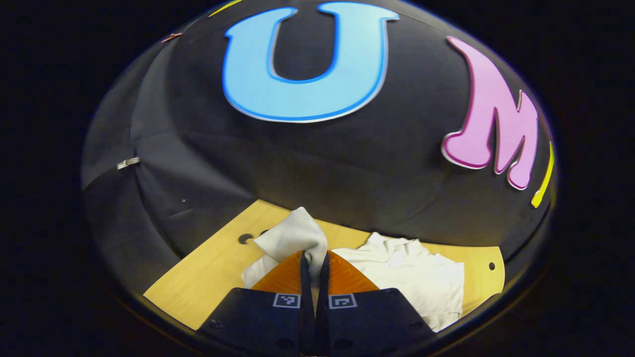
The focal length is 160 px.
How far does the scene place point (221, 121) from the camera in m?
0.306

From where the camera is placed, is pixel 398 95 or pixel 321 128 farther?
pixel 321 128

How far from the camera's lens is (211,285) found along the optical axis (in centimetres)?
22.7

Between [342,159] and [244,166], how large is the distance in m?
0.269

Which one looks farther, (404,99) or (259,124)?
(259,124)

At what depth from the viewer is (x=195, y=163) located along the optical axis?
432 millimetres

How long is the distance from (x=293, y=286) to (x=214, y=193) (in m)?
0.546

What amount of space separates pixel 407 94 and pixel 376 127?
0.258 ft

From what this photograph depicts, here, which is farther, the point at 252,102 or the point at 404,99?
the point at 252,102

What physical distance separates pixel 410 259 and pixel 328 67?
52.6cm

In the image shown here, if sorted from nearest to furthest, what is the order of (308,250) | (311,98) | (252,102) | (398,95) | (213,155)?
(308,250) → (398,95) → (311,98) → (252,102) → (213,155)

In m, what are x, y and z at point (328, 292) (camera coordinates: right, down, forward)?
(0.007, 0.073, 0.071)

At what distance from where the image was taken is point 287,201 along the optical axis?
456mm

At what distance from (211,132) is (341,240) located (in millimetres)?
496

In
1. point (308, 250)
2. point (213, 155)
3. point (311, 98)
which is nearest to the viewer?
point (308, 250)

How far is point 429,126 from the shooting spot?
0.590 ft

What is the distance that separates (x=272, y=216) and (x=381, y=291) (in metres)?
0.460

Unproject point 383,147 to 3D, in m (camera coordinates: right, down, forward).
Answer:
(0.107, -0.065, 0.234)

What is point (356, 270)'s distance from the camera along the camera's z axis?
0.097 m

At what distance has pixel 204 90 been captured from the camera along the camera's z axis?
0.256 m

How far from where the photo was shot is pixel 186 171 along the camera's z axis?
0.426 m

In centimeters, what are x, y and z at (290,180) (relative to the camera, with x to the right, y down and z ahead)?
(-6.2, -0.5, 37.2)

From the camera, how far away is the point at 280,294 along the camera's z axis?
6.3 cm
